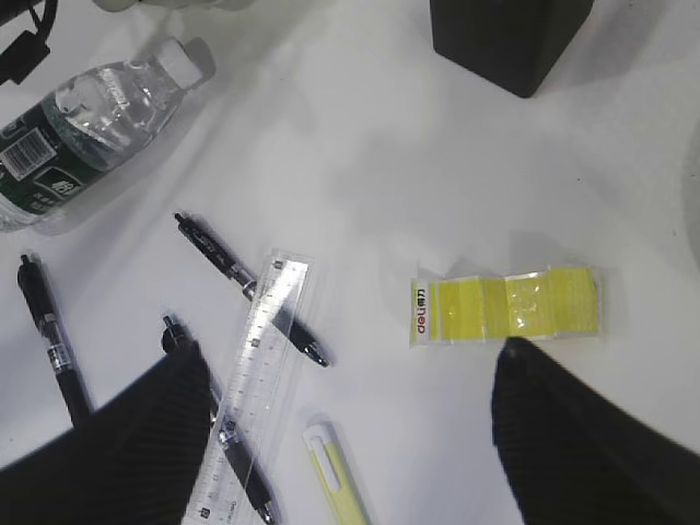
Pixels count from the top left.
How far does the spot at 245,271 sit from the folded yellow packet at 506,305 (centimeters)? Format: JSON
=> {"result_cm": 16.8}
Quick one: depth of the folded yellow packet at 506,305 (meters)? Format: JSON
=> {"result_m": 0.314}
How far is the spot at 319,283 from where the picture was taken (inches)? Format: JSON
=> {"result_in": 13.6}
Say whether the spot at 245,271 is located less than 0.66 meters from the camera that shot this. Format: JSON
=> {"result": true}
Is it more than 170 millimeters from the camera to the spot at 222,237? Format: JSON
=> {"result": true}
